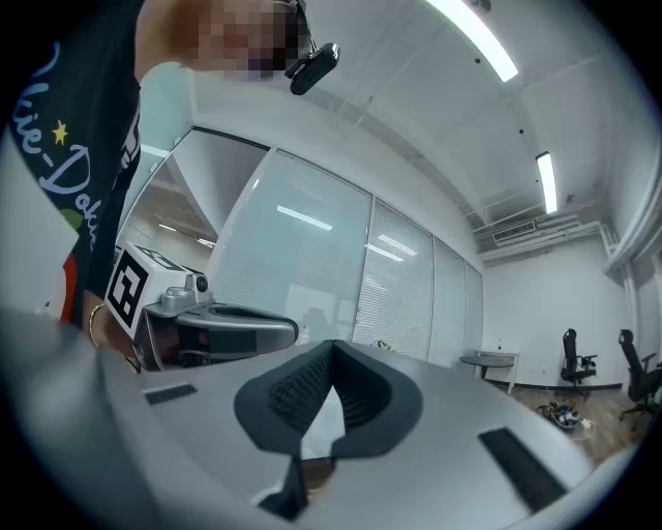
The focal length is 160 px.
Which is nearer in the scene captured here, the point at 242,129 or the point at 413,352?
the point at 242,129

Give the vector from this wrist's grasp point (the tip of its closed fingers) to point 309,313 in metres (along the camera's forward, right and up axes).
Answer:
(0.975, -0.158, -0.298)

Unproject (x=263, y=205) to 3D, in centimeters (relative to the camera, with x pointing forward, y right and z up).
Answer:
(106.9, -51.9, 43.6)

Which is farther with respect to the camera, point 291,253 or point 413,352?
point 413,352

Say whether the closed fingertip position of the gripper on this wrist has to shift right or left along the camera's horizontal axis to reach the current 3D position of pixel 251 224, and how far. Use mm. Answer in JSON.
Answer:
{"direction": "left", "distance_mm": 564}

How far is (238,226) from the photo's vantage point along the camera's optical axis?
3.181ft

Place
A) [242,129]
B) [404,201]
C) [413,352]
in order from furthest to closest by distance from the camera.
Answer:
[404,201] > [413,352] > [242,129]

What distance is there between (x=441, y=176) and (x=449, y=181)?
19.1 centimetres

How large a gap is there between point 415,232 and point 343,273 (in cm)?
116.2

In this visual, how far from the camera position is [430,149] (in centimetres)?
163.2

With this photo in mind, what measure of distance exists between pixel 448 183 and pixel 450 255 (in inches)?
49.20

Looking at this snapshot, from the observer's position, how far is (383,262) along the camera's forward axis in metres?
1.457

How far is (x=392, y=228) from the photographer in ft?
5.288

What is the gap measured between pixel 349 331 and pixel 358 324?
0.099 meters

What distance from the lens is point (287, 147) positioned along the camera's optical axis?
3.965 feet

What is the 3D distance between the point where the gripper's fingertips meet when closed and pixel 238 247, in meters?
1.060

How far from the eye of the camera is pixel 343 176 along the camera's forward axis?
1411 millimetres

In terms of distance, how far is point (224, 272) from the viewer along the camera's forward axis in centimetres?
88.8

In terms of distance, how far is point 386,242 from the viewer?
1.526 metres

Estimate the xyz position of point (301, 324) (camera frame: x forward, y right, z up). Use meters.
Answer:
(1.041, -0.219, -0.422)

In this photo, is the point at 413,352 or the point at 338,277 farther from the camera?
the point at 413,352

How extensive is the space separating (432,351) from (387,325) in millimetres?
891

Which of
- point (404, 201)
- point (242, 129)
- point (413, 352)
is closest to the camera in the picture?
point (242, 129)

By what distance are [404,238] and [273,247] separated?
4.544ft

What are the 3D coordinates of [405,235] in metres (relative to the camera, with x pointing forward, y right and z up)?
(1.686, 0.838, 0.328)

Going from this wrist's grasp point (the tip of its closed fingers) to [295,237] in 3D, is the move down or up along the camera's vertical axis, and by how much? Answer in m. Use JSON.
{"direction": "up", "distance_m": 0.250}

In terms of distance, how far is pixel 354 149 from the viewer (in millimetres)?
1590
